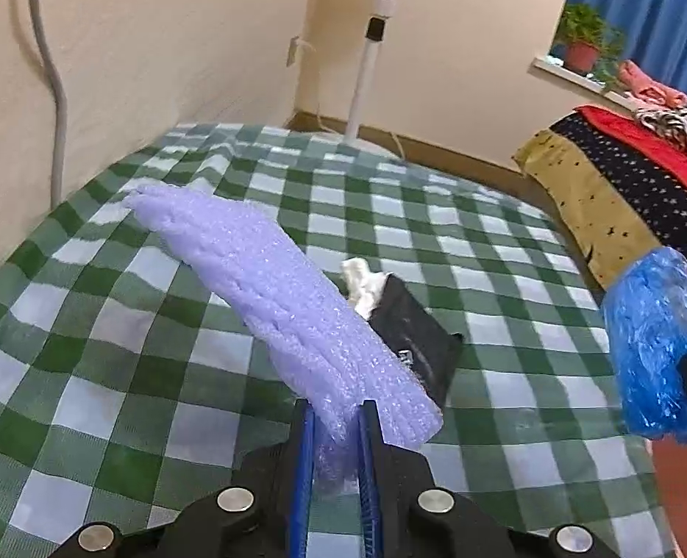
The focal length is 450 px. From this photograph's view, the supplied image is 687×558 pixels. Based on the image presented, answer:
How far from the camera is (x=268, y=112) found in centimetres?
109.1

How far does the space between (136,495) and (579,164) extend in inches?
39.67

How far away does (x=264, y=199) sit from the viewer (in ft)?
1.345

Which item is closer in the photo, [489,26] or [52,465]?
[52,465]

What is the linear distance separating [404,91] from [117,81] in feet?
4.080

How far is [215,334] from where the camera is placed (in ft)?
0.850

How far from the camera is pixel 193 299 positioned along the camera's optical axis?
0.910 ft

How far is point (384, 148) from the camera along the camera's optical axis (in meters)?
1.514

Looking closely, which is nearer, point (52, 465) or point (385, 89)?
point (52, 465)

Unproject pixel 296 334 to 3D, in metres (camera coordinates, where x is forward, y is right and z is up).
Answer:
(0.143, -0.015, -0.017)

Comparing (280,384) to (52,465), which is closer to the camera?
(52,465)

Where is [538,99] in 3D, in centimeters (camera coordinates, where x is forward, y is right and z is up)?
(141.7, 69.2, 64.3)

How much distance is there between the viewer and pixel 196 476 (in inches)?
7.29

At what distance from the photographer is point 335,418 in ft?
0.407

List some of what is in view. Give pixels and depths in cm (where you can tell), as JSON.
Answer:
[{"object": "white foam net sleeve", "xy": [277, 306]}, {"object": "green checked table", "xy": [57, 408], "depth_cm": 18.6}]

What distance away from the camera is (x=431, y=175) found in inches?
20.21

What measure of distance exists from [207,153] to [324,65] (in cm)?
113.0

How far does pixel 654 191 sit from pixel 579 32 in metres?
1.191
